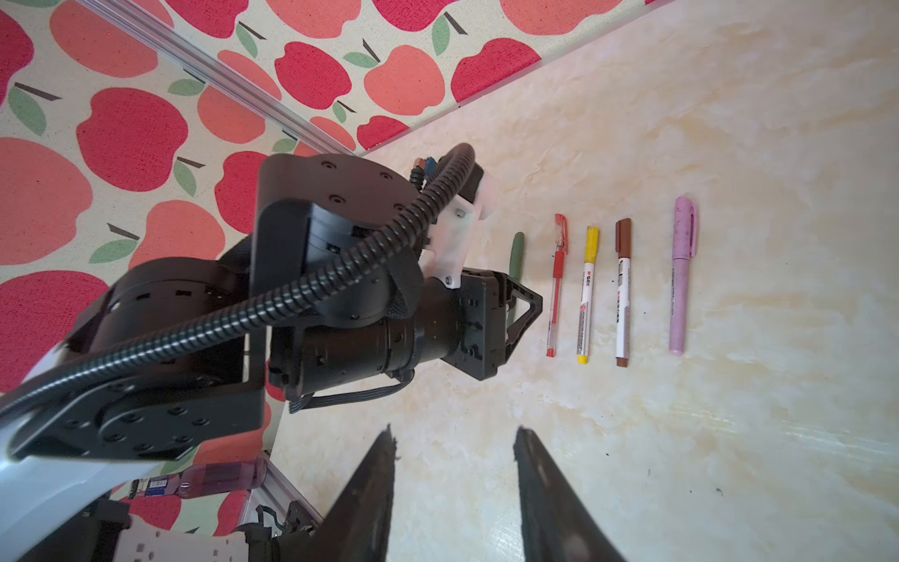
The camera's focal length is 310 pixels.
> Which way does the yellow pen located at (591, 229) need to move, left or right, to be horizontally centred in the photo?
left
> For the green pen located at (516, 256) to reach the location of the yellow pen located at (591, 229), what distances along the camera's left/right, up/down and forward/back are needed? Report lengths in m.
0.072 to the right / 0.026 up / 0.055 back
